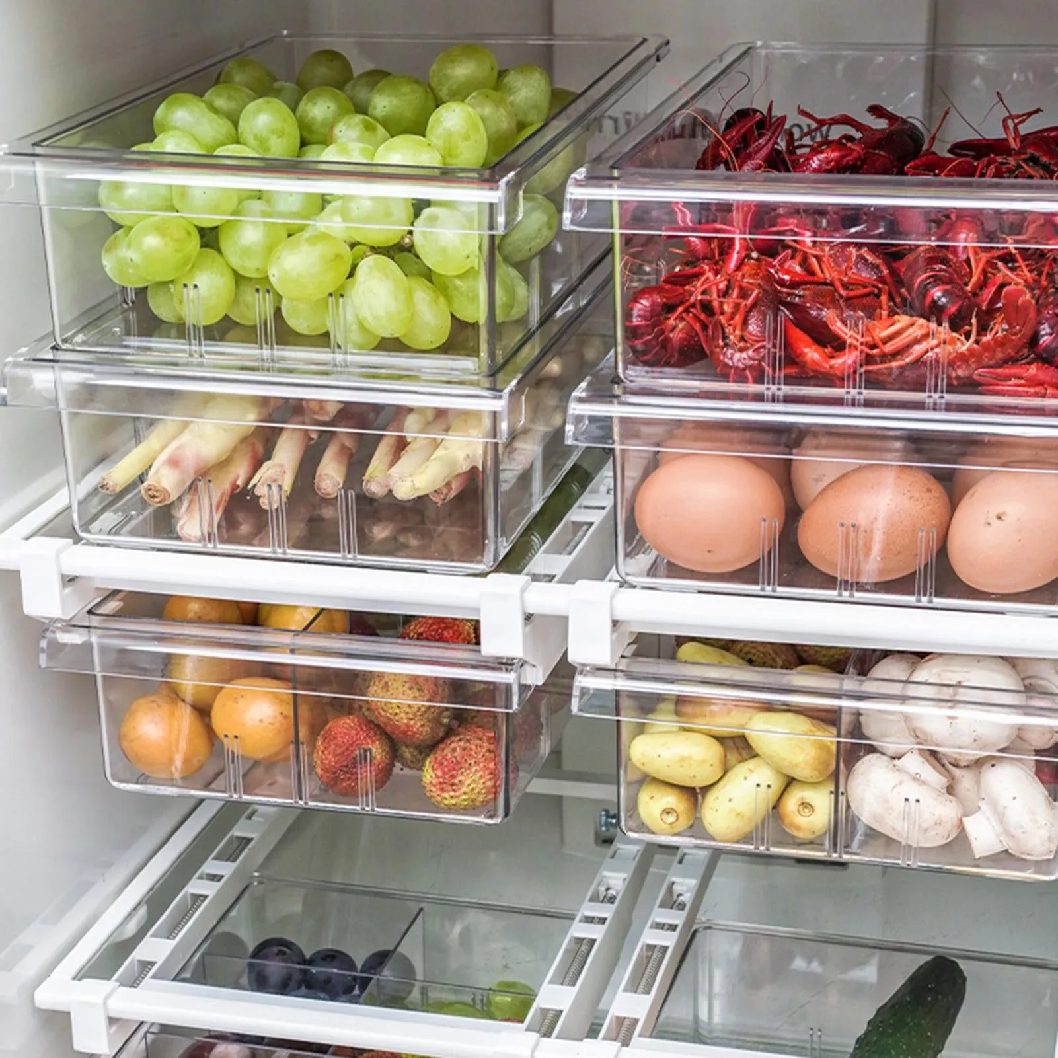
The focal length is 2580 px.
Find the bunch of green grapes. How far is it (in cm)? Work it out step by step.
Pixel: (336, 234)
Endpoints: (104, 246), (573, 166)
Apparent span = √((573 - 104)² + (246 - 166)²) = 476 px
Real span ≈ 17.7 cm
Distance = focal length × real span / apparent span = 2580 × 17.7 / 476 = 95.9 cm
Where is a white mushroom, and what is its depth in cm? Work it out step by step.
Pixel: (963, 705)
Endpoints: (905, 713), (1024, 702)
Apparent span = √((1024 - 905)² + (713 - 702)²) = 120 px
Real span ≈ 4.5 cm
Distance = focal length × real span / apparent span = 2580 × 4.5 / 120 = 96.8 cm
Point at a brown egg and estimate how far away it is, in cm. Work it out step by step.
Pixel: (874, 523)
Endpoints: (801, 549), (947, 496)
Apparent span = √((947 - 801)² + (549 - 496)²) = 155 px
Real span ≈ 5.6 cm
Distance = focal length × real span / apparent span = 2580 × 5.6 / 155 = 93.2 cm
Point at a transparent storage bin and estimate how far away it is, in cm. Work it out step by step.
Pixel: (301, 198)
Endpoints: (47, 251), (639, 108)
Apparent span = √((639 - 47)² + (251 - 108)²) = 609 px
Real span ≈ 22.9 cm
Distance = focal length × real span / apparent span = 2580 × 22.9 / 609 = 97.0 cm
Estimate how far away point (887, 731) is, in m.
0.971
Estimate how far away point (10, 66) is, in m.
0.990
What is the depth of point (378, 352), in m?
0.964
